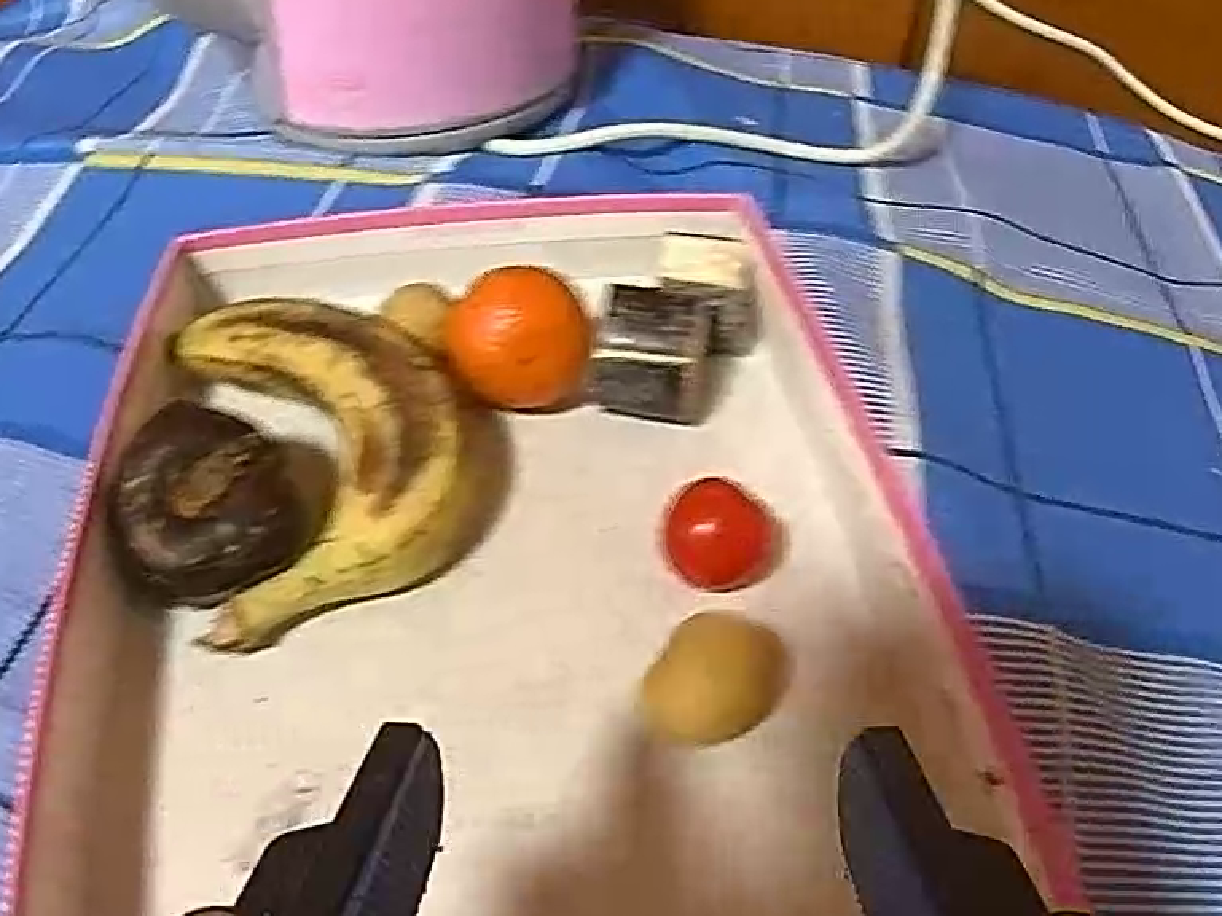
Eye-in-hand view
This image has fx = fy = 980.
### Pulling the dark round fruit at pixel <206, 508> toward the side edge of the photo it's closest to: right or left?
left

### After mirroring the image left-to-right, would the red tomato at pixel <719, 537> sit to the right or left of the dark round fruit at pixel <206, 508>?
left

